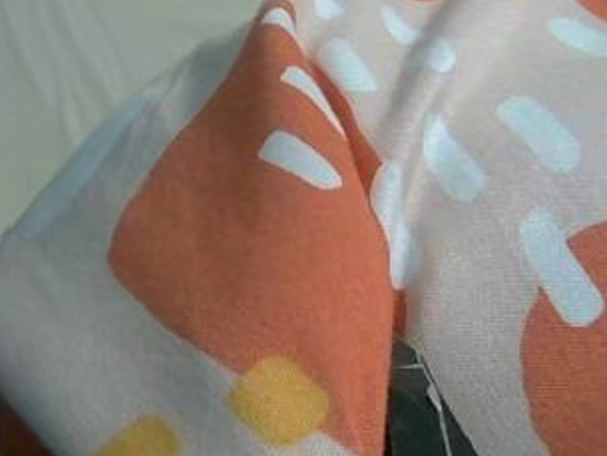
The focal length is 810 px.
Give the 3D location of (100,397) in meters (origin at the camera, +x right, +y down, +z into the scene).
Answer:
(-0.020, 0.017, 0.078)

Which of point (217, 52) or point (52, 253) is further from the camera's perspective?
point (217, 52)

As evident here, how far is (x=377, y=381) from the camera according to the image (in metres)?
0.08

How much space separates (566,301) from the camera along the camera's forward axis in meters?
0.10

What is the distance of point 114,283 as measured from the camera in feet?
0.29

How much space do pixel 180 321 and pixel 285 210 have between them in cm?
1.8

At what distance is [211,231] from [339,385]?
2.5 cm

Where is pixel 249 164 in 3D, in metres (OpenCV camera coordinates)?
(-0.007, -0.008, 0.098)

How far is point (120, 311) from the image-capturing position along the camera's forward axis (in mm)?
86

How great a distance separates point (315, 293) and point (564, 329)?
3.5 centimetres

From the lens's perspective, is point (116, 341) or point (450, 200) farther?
point (450, 200)

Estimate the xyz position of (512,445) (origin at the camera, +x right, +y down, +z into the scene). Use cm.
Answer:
(2.3, 2.4, 9.0)

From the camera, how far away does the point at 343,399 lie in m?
0.07

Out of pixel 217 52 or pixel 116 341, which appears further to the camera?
pixel 217 52

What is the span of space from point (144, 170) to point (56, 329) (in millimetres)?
29

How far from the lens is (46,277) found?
0.09m

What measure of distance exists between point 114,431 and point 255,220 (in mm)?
28

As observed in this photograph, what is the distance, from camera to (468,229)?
4.36 inches

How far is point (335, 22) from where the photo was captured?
142 millimetres

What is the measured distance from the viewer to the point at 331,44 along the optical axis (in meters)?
0.14

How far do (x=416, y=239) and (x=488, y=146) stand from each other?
0.02 m
